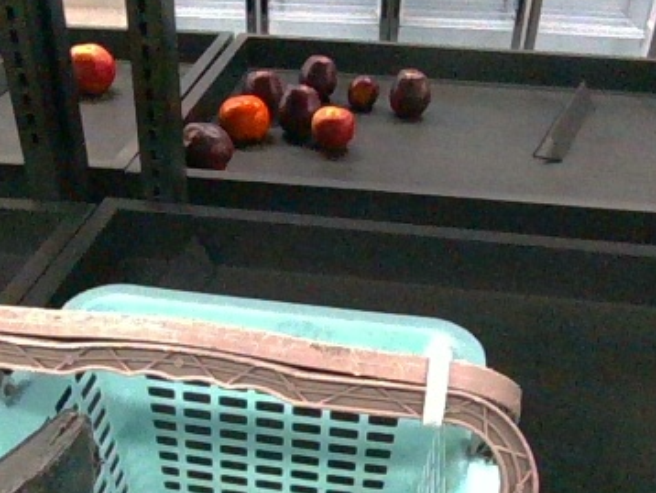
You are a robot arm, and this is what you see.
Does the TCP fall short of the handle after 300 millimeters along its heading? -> no
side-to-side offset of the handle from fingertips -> 117 millimeters left
